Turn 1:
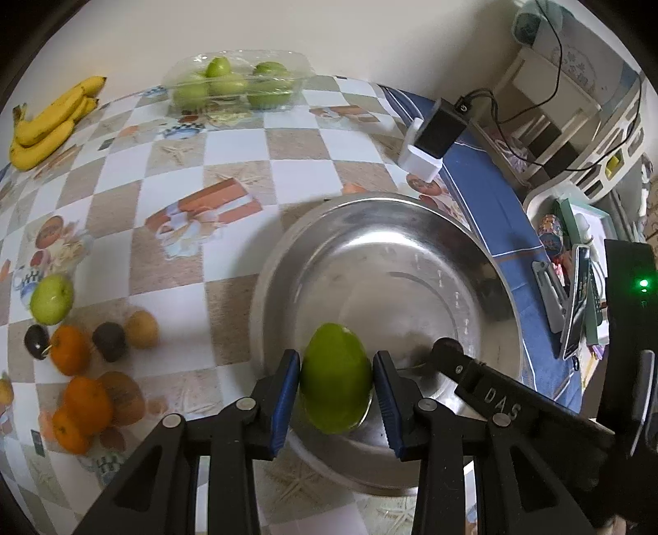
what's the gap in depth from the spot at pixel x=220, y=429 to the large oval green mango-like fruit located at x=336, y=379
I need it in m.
about 0.043 m
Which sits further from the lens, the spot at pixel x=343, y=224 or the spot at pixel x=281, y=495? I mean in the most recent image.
the spot at pixel x=343, y=224
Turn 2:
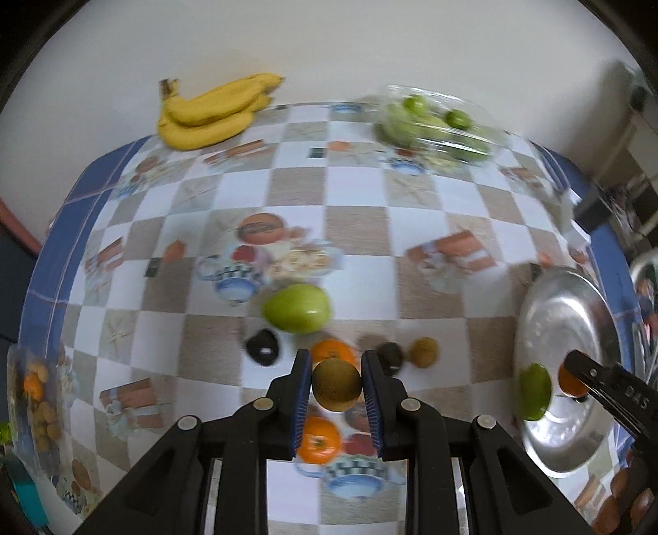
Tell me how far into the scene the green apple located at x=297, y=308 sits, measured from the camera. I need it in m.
about 0.180 m
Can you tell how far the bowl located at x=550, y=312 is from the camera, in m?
about 0.206 m
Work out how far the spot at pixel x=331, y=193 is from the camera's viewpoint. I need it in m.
about 0.260 m
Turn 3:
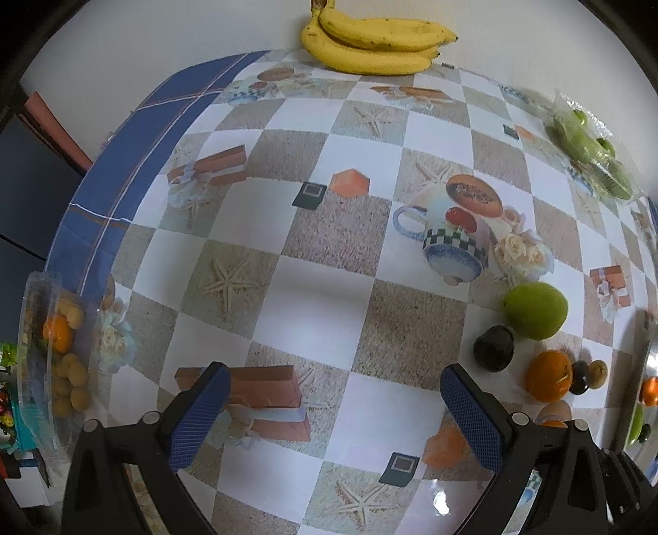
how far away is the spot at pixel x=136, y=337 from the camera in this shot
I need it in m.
about 0.160 m
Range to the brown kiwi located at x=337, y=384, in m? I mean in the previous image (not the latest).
about 0.102 m
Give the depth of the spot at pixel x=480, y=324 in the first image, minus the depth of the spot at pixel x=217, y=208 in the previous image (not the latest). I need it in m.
-0.043 m
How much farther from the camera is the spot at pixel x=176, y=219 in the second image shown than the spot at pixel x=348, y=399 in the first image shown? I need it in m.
0.148 m
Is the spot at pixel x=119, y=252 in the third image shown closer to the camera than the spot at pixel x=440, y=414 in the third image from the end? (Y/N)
N
